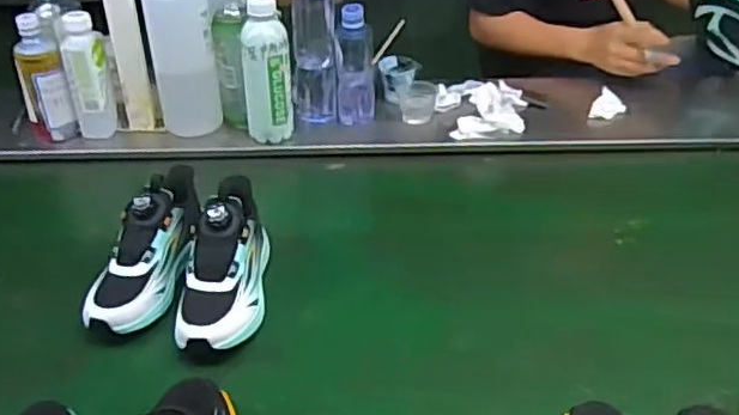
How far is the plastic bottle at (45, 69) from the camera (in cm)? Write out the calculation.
Endpoints: (25, 13), (58, 142)
Real span ≈ 19.8 cm
Span in pixels = √((58 - 25)² + (142 - 13)²) = 133 px
Focal length ≈ 710 px
Depth = focal length · real span / span in pixels = 710 · 19.8 / 133 = 105.7 cm
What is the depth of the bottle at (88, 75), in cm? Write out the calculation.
Endpoints: (75, 11), (101, 140)
Real span ≈ 19.6 cm
Span in pixels = √((101 - 75)² + (140 - 11)²) = 132 px
Depth = focal length · real span / span in pixels = 710 · 19.6 / 132 = 105.4 cm
